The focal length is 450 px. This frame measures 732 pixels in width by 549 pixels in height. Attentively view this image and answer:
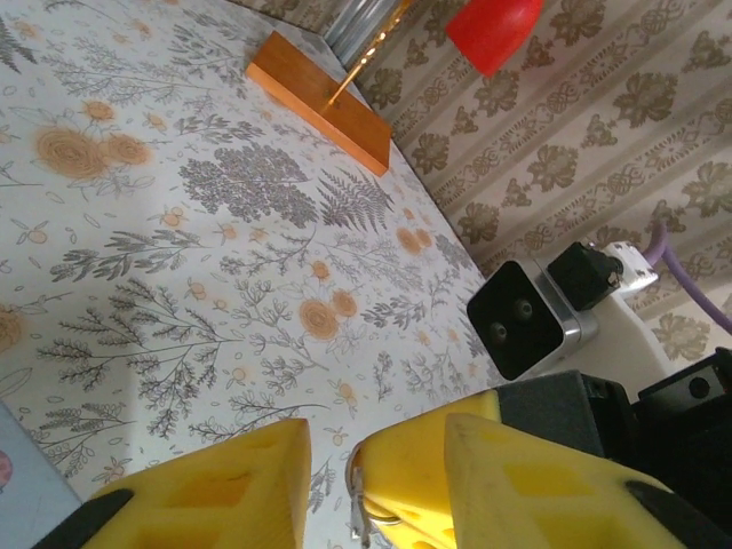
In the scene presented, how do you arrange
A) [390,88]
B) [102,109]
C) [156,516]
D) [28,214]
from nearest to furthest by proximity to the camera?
[156,516] < [28,214] < [102,109] < [390,88]

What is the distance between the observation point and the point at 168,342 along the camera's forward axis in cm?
29.1

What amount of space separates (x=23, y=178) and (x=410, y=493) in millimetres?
308

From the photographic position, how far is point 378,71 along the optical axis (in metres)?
0.773

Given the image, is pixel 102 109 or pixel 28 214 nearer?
pixel 28 214

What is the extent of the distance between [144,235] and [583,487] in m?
0.325

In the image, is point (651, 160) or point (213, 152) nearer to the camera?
point (213, 152)

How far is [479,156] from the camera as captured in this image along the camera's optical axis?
0.698m

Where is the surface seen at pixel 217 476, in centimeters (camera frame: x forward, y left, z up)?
(7.1, 2.3, -3.2)

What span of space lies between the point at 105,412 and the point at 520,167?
61.2 cm

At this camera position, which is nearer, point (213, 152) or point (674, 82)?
point (213, 152)

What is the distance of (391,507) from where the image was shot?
0.384ft

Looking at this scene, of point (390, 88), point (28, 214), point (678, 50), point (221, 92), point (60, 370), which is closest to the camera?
point (60, 370)

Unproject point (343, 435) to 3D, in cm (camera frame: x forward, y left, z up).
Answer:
(34.7, 1.5, -12.4)

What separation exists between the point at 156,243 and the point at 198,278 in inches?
1.53

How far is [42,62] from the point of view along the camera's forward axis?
13.44 inches

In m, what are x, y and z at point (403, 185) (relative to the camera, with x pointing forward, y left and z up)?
(0.658, -0.059, 0.130)

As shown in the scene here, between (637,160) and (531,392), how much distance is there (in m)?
0.604

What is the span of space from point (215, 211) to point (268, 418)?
0.592 feet

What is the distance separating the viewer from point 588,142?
24.02 inches

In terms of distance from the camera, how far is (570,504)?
0.063m

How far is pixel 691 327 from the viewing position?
1.810 feet

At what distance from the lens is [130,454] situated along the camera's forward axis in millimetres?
242
